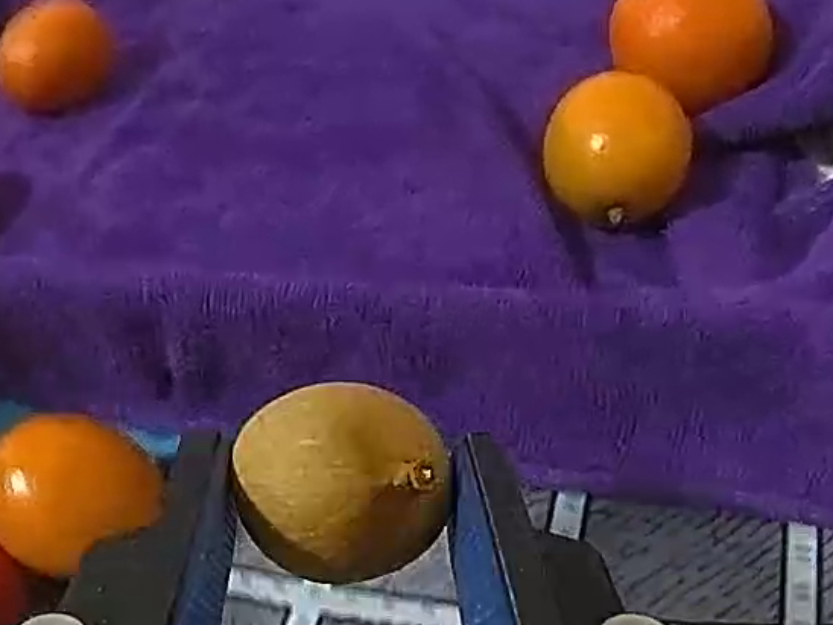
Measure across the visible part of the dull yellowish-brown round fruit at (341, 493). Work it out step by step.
True size ≈ 2.6 cm
Edges: (341, 383), (341, 584)
Size in the image = 584 − 383 = 201 px
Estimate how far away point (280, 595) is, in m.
0.161
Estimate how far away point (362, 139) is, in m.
0.255
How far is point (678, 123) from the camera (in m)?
0.196
